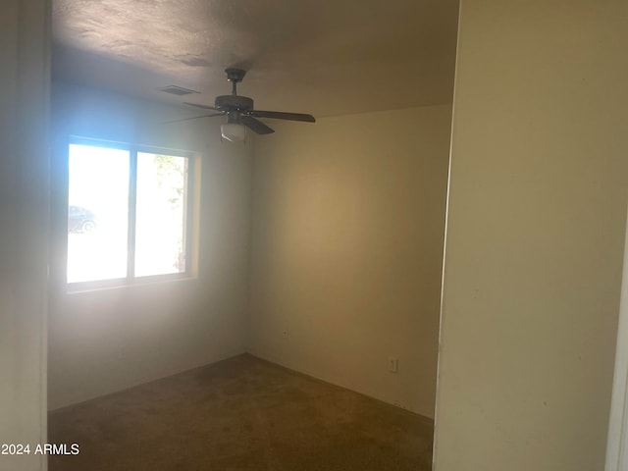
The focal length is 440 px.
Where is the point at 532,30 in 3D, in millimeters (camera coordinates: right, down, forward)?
(425, -398, 850)

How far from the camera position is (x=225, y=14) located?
6.42 ft

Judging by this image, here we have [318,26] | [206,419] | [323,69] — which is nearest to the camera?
[318,26]

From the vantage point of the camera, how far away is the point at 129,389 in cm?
395

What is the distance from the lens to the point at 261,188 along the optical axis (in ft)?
16.0

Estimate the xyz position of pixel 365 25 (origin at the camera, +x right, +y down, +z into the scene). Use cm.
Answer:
(24, -98, 203)

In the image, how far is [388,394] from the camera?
3.91 meters

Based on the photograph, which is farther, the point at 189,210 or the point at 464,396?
the point at 189,210

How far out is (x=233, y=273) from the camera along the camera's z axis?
484 centimetres

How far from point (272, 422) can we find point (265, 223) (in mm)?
2137

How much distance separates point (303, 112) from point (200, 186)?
130cm

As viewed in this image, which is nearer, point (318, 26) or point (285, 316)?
point (318, 26)

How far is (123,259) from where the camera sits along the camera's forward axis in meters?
3.98

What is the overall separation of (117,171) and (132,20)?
81.4 inches

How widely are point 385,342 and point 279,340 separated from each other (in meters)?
1.32

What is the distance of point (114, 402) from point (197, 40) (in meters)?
3.00

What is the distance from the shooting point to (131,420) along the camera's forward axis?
134 inches

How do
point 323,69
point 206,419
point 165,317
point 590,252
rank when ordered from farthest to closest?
point 165,317 → point 206,419 → point 323,69 → point 590,252

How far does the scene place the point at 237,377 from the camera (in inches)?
171

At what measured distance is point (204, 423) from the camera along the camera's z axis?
3406 millimetres

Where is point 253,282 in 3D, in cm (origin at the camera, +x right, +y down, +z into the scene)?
(-69, 53, 498)

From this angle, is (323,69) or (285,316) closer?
(323,69)

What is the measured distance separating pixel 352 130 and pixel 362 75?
1239 mm
